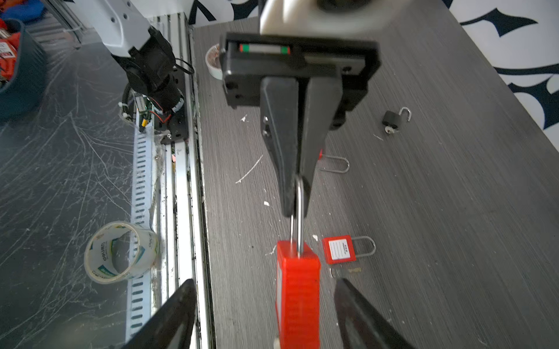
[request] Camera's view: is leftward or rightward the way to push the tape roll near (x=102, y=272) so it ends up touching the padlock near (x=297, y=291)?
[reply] rightward
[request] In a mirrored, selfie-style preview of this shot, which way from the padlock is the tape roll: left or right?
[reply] right
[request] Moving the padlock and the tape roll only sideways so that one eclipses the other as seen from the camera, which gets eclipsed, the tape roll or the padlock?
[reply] the tape roll
